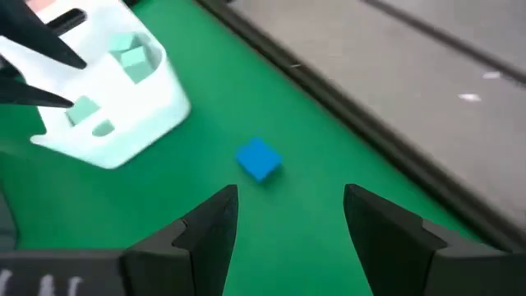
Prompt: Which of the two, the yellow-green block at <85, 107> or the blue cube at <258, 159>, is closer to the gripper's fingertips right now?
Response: The blue cube

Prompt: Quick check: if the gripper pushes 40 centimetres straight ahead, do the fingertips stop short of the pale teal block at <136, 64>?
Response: No

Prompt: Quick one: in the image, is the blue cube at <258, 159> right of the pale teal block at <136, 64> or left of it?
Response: Right

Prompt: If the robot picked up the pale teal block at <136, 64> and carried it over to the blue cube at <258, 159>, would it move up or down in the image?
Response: Down

